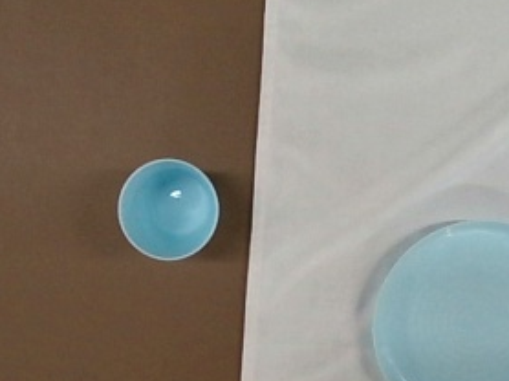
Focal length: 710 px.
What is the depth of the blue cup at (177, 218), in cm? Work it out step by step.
Physical size: about 8.3 cm
Edge pixels: (132, 173), (203, 244)
Size in the image = sqrt((203 - 132)^2 + (244 - 173)^2) = 100 px
Depth = focal length * physical size / size in the image = 710 * 8.3 / 100 = 58.9 cm
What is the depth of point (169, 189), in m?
0.604
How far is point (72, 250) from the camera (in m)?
0.627
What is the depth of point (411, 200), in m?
0.614
